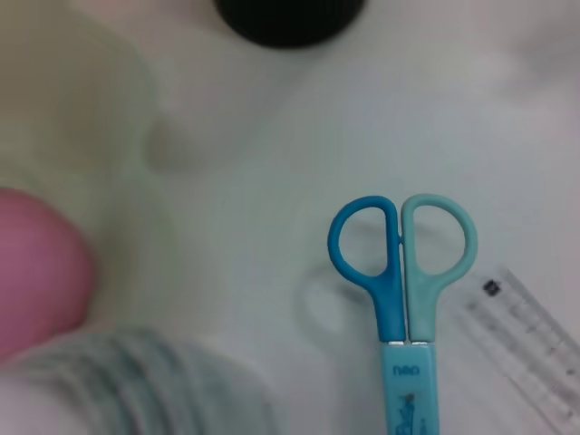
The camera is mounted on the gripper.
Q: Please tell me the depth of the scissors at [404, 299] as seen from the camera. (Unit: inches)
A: 7.7 in
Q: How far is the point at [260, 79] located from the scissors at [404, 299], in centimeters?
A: 12.4 cm
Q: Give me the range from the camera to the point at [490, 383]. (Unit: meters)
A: 0.216 m
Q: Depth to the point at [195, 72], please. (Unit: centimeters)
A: 25.9 cm
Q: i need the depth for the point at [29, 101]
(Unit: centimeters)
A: 25.1 cm
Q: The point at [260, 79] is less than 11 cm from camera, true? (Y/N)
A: N
